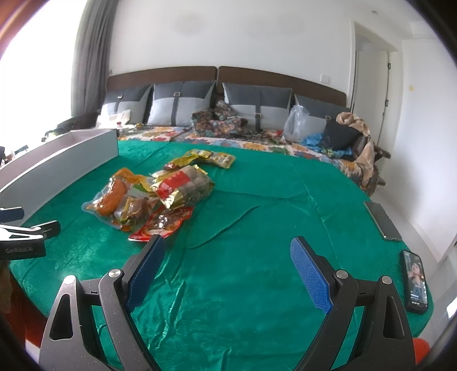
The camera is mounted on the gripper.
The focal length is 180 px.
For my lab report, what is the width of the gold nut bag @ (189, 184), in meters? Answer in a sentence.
A gripper closing on the gold nut bag @ (189, 184) needs an opening of about 0.076 m.
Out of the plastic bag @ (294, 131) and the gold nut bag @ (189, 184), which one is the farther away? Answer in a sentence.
Of the two, the plastic bag @ (294, 131) and the gold nut bag @ (189, 184), the farther is the plastic bag.
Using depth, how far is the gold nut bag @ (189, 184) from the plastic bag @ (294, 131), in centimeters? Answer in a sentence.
distance from the gold nut bag @ (189, 184) to the plastic bag @ (294, 131) is roughly 125.9 cm
